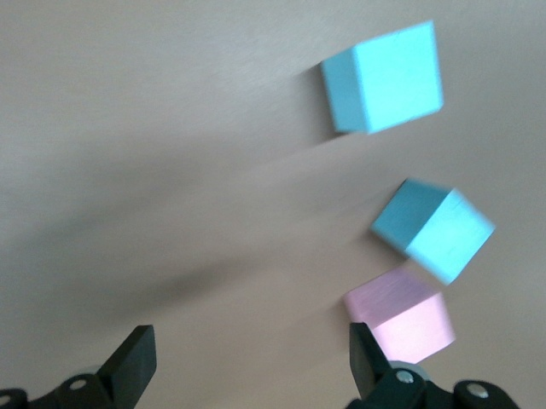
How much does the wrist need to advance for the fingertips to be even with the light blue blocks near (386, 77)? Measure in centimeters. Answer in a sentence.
The fingertips would draw level with the light blue blocks near (386, 77) after a forward move of 7.5cm.
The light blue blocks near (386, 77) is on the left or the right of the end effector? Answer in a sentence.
To center on the light blue blocks near (386, 77), the arm must translate right.
